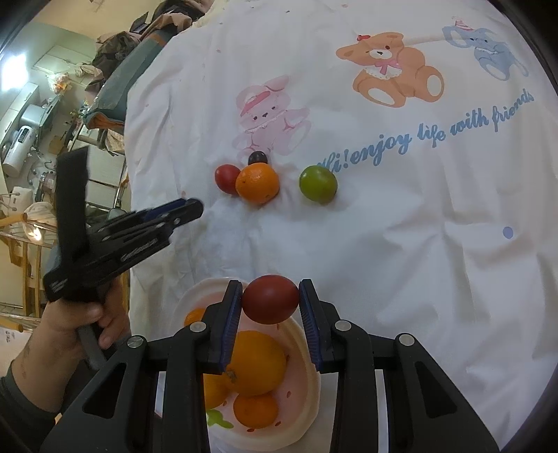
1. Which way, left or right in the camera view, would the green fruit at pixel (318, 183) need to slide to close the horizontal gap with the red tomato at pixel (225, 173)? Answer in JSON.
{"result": "left"}
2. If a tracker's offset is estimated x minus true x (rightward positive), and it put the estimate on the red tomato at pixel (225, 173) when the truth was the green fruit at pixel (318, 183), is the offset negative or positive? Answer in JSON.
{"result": "negative"}
